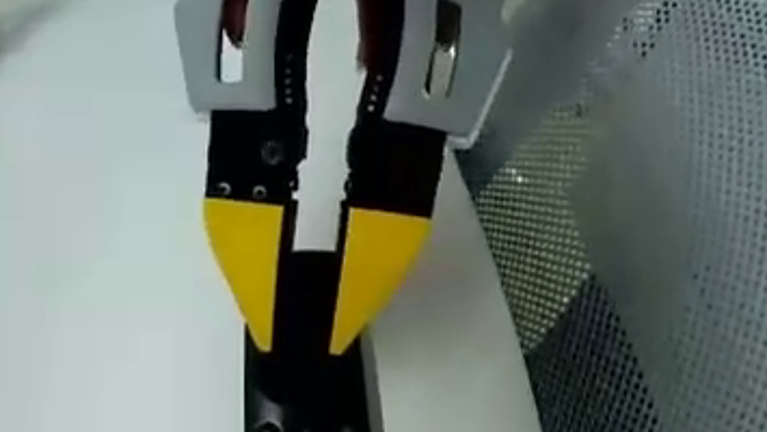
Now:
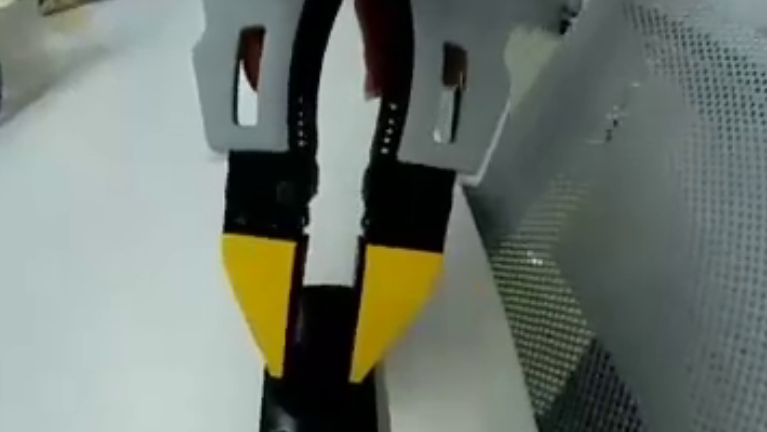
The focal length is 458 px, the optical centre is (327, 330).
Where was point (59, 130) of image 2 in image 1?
[10, 98]
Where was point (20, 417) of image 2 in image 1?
[2, 422]
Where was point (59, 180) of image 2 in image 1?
[14, 153]
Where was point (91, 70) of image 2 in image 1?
[41, 27]
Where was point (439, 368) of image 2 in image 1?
[428, 328]
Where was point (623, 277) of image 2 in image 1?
[620, 223]
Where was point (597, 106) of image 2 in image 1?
[588, 37]
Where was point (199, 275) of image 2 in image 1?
[167, 243]
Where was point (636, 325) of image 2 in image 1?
[634, 275]
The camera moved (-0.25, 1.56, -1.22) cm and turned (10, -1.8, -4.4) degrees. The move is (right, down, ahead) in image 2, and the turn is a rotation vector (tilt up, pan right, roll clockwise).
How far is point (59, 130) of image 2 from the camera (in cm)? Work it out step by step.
In image 1: (10, 98)
Lens distortion: too large to triangulate
Depth ≈ 32.2 cm
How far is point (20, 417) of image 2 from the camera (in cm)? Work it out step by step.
In image 1: (2, 422)
Lens distortion: too large to triangulate
Depth ≈ 15.3 cm
